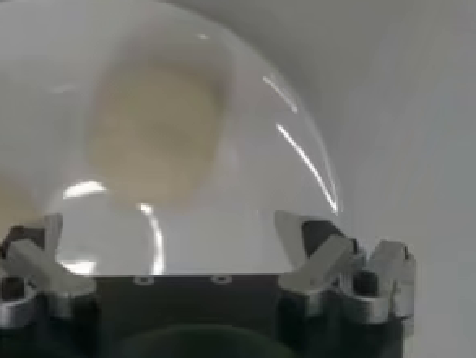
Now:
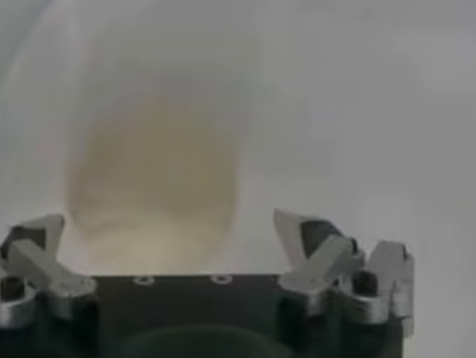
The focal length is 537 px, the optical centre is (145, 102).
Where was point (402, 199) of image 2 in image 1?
[195, 260]
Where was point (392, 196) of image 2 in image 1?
[186, 257]
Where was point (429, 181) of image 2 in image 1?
[220, 246]
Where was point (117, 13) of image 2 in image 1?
out of view
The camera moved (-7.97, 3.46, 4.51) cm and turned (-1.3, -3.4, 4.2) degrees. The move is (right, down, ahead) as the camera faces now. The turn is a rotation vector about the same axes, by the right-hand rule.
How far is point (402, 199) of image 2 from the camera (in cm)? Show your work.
Same point in image 1: (195, 260)
Lens distortion: small
Corrected for the turn = (195, 260) rotated by (1.3, 3.4, -4.2) degrees = (238, 243)
Disparity in x = 238 − 402 = -164 px
Pixels from centre = 238 − 145 = 93 px
Depth = (focal length × move right − pixels from centre × move ahead) ÷ disparity = (537 × (-7.97) − 93 × 4.51) ÷ (-164) = (-4279.89 − 419.43) ÷ (-164) = -4699.32 ÷ (-164) = 28.7 cm
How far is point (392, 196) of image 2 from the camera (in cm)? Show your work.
Same point in image 1: (186, 257)
Lens distortion: small
Corrected for the turn = (186, 257) rotated by (1.3, 3.4, -4.2) degrees = (229, 240)
Disparity in x = 229 − 392 = -163 px
Pixels from centre = 229 − 145 = 84 px
Depth = (focal length × move right − pixels from centre × move ahead) ÷ disparity = (537 × (-7.97) − 84 × 4.51) ÷ (-163) = (-4279.89 − 378.84) ÷ (-163) = -4658.73 ÷ (-163) = 28.6 cm
